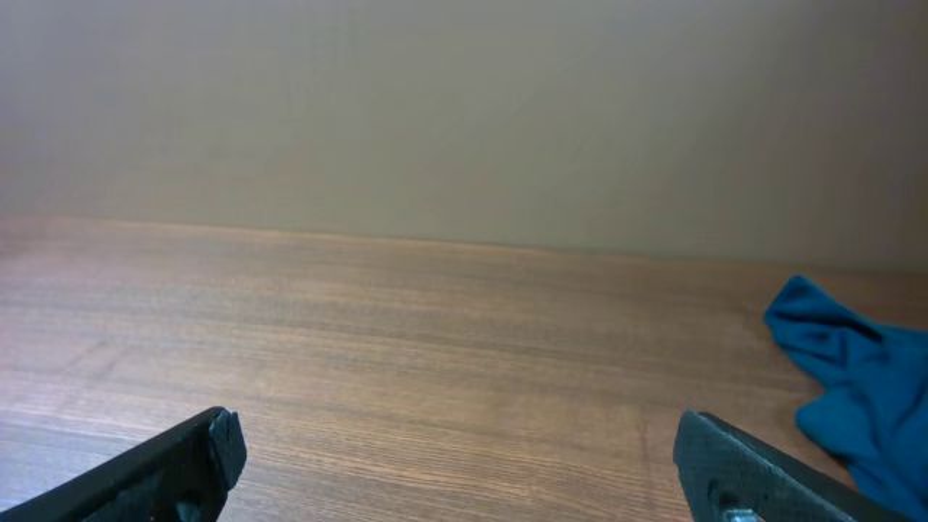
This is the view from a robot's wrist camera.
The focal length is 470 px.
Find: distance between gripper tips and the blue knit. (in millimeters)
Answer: around 445 millimeters
